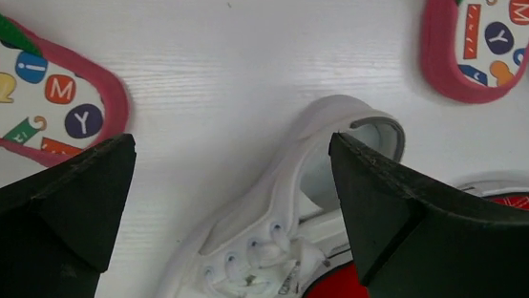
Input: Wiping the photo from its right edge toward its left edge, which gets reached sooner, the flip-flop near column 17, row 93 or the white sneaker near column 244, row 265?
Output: the white sneaker
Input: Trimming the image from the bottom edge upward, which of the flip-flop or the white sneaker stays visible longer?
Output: the flip-flop
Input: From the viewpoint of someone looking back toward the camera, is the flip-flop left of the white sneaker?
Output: no
